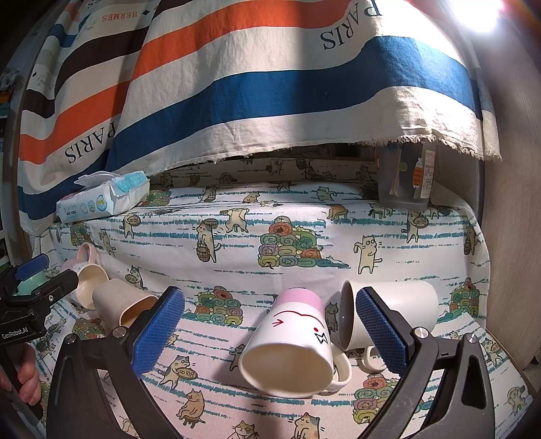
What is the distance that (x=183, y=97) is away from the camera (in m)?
0.253

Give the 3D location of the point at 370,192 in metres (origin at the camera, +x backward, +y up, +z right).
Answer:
(-0.304, 0.057, 0.161)

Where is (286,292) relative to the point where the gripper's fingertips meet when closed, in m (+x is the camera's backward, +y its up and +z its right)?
(-0.101, -0.038, 0.018)

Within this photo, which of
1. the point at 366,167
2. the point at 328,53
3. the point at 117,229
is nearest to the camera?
the point at 328,53

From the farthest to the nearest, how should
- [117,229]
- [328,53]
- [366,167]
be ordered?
[366,167] > [117,229] > [328,53]

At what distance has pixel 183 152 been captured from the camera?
285 millimetres

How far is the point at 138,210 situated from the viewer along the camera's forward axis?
28.1 centimetres

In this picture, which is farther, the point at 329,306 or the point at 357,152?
the point at 357,152

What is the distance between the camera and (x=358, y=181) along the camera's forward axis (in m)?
0.343

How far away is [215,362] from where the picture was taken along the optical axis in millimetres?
192

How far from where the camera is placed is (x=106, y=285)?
0.217m

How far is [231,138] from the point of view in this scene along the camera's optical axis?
243mm

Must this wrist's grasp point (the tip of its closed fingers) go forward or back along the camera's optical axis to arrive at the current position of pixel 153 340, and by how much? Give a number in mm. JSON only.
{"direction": "back", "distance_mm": 62}

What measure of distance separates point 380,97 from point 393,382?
0.291m

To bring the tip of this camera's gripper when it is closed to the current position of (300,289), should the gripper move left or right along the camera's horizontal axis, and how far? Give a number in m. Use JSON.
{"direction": "right", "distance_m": 0.034}

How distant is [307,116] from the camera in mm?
241

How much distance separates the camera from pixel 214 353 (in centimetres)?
20.7

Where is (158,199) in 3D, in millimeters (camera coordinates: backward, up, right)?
(-344, 52, -209)

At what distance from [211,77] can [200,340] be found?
1.141 feet

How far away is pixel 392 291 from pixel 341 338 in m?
0.087

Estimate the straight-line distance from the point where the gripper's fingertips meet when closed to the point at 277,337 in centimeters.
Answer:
4.7

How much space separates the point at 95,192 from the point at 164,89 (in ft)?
0.648

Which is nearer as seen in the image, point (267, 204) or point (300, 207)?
point (300, 207)

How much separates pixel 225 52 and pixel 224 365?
387 mm

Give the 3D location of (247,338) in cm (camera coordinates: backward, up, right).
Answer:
(-23.3, -13.9, -2.9)

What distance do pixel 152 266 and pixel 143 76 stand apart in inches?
12.15

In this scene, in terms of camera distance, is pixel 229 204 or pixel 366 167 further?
pixel 366 167
